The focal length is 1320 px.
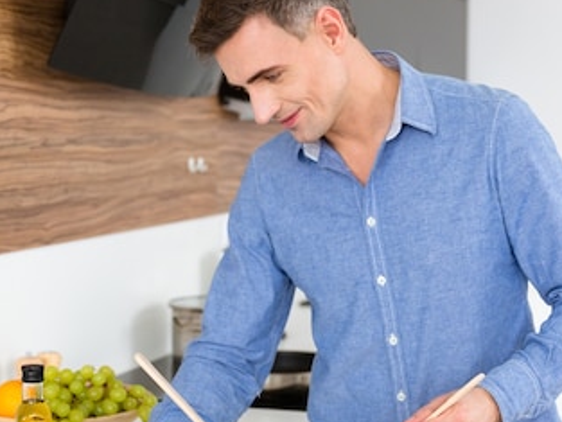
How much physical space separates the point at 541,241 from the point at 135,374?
1.16m

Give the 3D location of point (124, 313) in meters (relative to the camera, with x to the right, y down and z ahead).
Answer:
(-0.32, 0.21, 2.68)

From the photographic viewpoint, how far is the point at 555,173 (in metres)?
1.73

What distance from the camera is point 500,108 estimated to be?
5.84 feet

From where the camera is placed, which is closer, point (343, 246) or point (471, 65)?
point (343, 246)

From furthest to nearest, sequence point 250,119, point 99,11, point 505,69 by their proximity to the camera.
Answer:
point 505,69 > point 250,119 > point 99,11

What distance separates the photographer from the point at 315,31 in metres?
1.70

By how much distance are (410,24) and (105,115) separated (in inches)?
47.6

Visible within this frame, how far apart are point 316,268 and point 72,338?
77cm

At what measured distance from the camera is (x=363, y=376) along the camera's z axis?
1.84 m

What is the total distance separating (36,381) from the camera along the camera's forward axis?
1656 millimetres

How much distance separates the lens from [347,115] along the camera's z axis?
5.92ft

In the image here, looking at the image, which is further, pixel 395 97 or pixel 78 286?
pixel 78 286

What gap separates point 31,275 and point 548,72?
2.23 meters

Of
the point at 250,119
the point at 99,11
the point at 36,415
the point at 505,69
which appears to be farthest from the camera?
the point at 505,69

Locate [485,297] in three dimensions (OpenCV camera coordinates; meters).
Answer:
(0.28, 0.12, 1.79)

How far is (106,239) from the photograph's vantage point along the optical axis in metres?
2.58

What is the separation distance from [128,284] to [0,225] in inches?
20.3

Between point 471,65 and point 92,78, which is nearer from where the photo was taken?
point 92,78

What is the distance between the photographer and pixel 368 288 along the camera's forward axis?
182 cm

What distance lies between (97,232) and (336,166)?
0.85 m

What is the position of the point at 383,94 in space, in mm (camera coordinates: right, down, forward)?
(141, -161, 1824)

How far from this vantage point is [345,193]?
1834 millimetres
